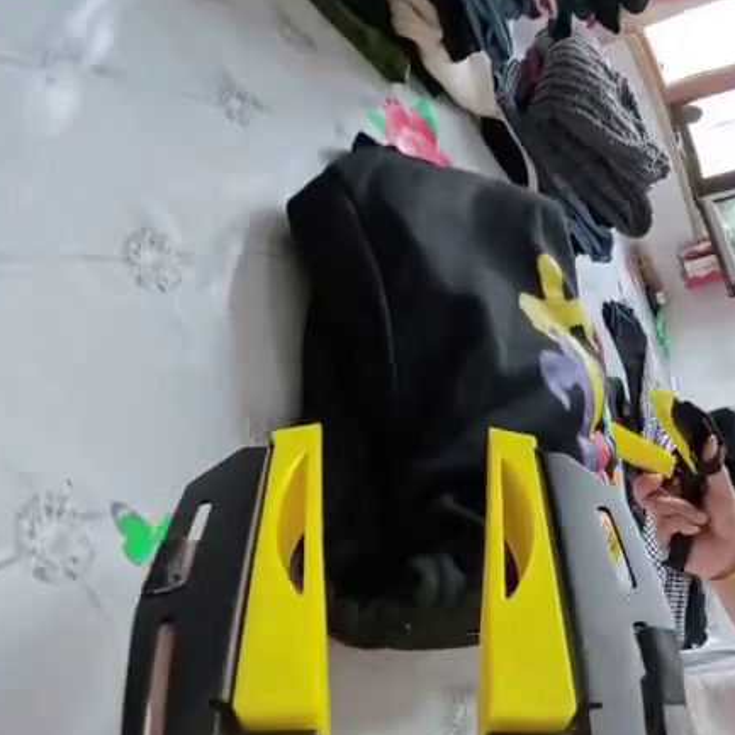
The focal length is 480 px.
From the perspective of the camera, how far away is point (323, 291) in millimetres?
338

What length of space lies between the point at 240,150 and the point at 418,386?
0.743 ft

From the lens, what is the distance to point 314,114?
436mm

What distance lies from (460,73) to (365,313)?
556mm

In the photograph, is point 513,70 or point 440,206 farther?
point 513,70

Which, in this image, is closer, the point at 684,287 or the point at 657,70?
the point at 657,70

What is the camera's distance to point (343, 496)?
11.74 inches

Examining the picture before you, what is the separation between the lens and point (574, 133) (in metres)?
0.784

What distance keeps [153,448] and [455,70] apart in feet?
2.209

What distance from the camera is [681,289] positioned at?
2.582 metres

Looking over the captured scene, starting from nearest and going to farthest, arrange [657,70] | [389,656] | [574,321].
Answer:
[389,656] → [574,321] → [657,70]

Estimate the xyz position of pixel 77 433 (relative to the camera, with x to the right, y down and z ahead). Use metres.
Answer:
(-0.143, 0.028, 0.211)

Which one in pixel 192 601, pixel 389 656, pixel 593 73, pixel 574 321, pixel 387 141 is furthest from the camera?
pixel 593 73

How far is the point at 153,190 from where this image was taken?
28.2 centimetres

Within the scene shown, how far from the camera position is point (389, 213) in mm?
334

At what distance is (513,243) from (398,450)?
0.213 meters

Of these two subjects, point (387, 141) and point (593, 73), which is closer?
point (387, 141)

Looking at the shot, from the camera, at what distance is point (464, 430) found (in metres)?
0.304

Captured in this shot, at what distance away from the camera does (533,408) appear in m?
0.324

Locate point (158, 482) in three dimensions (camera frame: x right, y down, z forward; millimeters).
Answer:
(-112, 58, 237)

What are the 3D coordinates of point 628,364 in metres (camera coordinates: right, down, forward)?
(0.814, -0.029, 1.358)

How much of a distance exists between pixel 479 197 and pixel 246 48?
0.827 feet

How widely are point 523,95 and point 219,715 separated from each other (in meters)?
1.010
